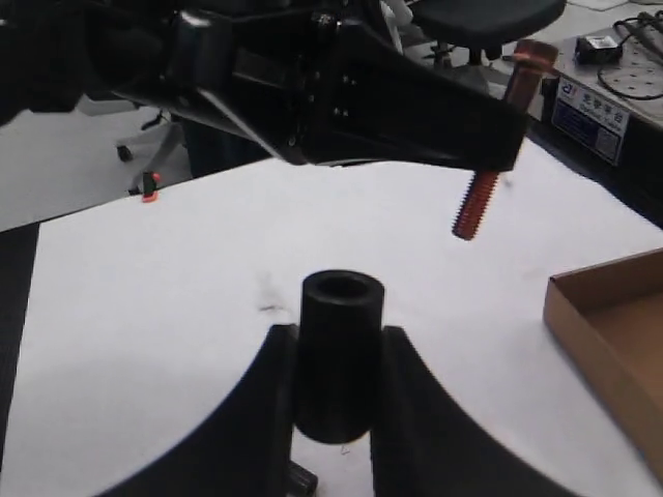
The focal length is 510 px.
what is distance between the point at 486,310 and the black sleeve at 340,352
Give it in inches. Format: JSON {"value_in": 13.9}
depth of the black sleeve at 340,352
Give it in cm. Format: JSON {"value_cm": 10.1}
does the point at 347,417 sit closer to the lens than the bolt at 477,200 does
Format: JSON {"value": true}
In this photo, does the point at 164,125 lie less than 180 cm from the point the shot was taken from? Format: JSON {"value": false}
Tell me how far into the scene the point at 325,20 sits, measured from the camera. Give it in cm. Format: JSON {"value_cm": 16.6}
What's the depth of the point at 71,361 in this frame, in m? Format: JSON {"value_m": 0.454}
